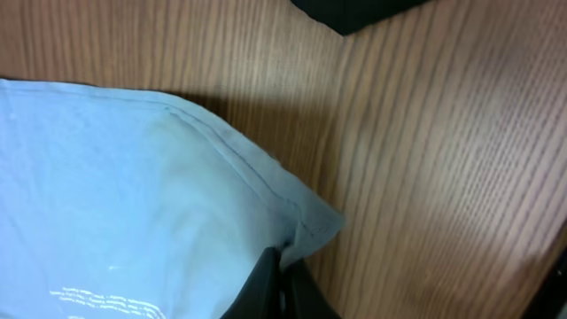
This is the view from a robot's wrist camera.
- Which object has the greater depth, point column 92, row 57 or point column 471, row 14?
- Point column 92, row 57
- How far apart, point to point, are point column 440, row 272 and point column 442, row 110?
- ~14.1 centimeters
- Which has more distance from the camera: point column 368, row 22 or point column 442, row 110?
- Point column 442, row 110
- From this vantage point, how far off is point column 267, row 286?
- ~6.7 centimeters
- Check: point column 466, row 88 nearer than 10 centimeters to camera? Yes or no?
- No
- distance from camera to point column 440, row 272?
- ~24.7 centimeters
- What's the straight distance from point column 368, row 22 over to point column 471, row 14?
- ~7.2 centimeters
